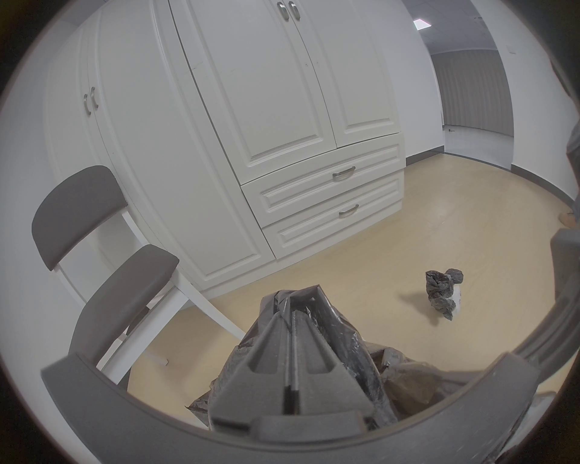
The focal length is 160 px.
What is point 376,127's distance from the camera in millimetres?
551

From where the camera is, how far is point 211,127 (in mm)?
411

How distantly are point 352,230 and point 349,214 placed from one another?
11.0cm

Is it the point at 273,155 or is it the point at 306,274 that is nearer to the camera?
the point at 273,155

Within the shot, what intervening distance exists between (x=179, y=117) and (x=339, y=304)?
0.837 m

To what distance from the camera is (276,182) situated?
0.548 m

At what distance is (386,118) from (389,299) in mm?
761

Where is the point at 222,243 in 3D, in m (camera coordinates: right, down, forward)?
(-0.273, 0.042, 0.608)

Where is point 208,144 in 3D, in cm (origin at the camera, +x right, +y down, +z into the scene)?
(-26.2, -28.8, 43.3)

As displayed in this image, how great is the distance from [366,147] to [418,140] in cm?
140.5

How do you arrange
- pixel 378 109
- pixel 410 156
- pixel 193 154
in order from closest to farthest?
pixel 193 154, pixel 378 109, pixel 410 156

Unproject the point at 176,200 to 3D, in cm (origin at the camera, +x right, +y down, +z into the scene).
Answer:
(-40.4, -11.6, 48.0)

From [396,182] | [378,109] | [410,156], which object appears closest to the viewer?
[378,109]

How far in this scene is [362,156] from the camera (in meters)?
0.587

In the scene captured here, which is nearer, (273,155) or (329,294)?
(273,155)

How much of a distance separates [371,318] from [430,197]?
0.938 metres

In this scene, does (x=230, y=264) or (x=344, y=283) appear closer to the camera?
(x=344, y=283)

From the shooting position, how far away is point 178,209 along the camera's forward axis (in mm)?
496

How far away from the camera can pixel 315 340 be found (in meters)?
0.064

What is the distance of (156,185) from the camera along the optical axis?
43.2cm

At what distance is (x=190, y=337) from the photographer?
1.851 ft

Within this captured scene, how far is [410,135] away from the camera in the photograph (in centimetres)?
118.2

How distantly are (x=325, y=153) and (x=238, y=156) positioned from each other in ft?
1.038
